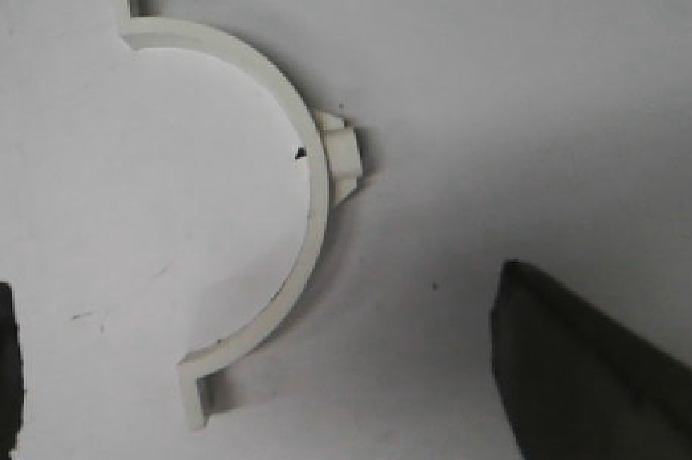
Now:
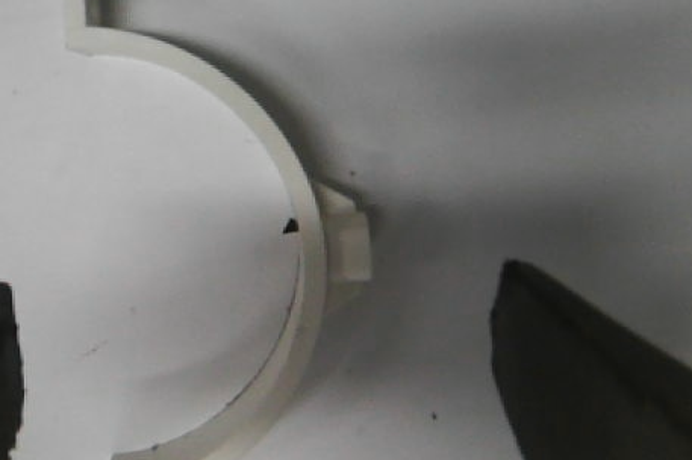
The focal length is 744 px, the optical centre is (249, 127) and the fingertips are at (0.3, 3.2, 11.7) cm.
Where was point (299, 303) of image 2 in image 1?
[313, 208]
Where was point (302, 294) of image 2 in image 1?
[315, 200]
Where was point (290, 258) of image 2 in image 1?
[303, 178]
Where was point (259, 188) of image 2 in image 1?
[273, 128]
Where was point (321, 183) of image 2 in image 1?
[317, 110]
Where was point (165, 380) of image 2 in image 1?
[221, 285]
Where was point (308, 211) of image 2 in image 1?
[310, 134]
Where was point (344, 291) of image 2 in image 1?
[343, 184]
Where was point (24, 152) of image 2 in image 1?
[96, 128]
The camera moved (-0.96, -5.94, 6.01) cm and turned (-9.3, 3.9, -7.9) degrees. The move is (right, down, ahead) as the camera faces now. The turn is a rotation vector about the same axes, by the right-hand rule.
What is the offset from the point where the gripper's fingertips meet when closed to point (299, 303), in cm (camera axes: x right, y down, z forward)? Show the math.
Same point in image 1: (313, 208)
Lens distortion: small
Without the rotation = (313, 208) rotated by (9.3, -3.9, 7.9) degrees = (259, 92)
Shift in y = 92 - 303 = -211 px
Pixels from centre = 92 - 127 = -35 px
Depth = (focal length · move down - pixels from centre · move ahead) / shift = (744 · (-5.94) - (-35) · 6.01) / (-211) = (-4419.36 - (-210.35)) / (-211) = -4209.01 / (-211) = 19.9 cm
Right of the camera = (x - centre x) · depth / focal length = (299 - 249) · 19.9 / 744 = 1.3 cm
Down from the camera = (y - centre y) · depth / focal length = (303 - 127) · 19.9 / 744 = 4.7 cm
From the fingertips = (right, down, depth) - fingertips = (1.3, 4.7, 19.9) - (0.3, 3.2, 11.7) = (1.0, 1.5, 8.2) cm
Between the fingers? no
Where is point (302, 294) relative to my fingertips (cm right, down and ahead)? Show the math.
Same point in image 1: (315, 200)
Lens distortion: small
Without the rotation = (315, 200) rotated by (9.3, -3.9, 7.9) degrees = (262, 84)
Shift in y = 84 - 294 = -210 px
Pixels from centre = 84 - 127 = -43 px
Depth = (focal length · move down - pixels from centre · move ahead) / shift = (744 · (-5.94) - (-43) · 6.01) / (-210) = (-4419.36 - (-258.43)) / (-210) = -4160.93 / (-210) = 19.8 cm
Right of the camera = (x - centre x) · depth / focal length = (302 - 249) · 19.8 / 744 = 1.4 cm
Down from the camera = (y - centre y) · depth / focal length = (294 - 127) · 19.8 / 744 = 4.4 cm
From the fingertips = (right, down, depth) - fingertips = (1.4, 4.4, 19.8) - (0.3, 3.2, 11.7) = (1.1, 1.2, 8.1) cm
Between the fingers? no
